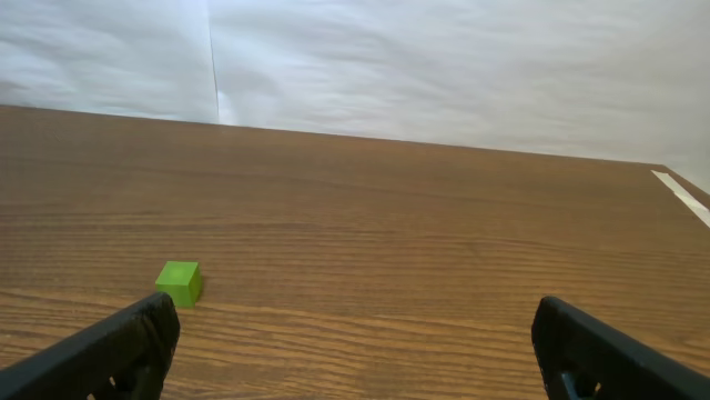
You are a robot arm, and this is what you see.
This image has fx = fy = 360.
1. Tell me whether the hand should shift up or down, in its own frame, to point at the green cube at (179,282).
Down.
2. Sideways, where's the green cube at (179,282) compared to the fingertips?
Left by 5.7 inches.
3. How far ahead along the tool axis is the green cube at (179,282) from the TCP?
6.1 inches.
